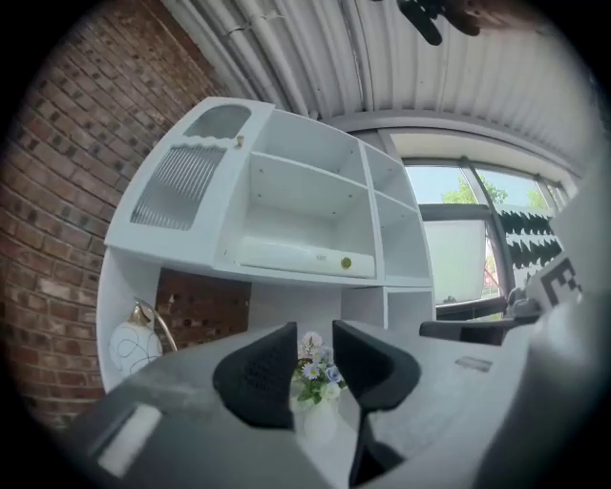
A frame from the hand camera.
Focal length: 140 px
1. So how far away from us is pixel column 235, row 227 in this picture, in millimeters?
About 365 millimeters
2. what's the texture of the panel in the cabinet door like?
ribbed, with vertical lines
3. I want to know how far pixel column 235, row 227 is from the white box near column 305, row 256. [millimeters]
About 216 millimeters
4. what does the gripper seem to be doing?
it seems to be handling or reaching for a small bunch of flowers near a white shelf unit.
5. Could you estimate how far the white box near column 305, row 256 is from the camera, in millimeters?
About 299 millimeters
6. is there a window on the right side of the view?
yes, there is
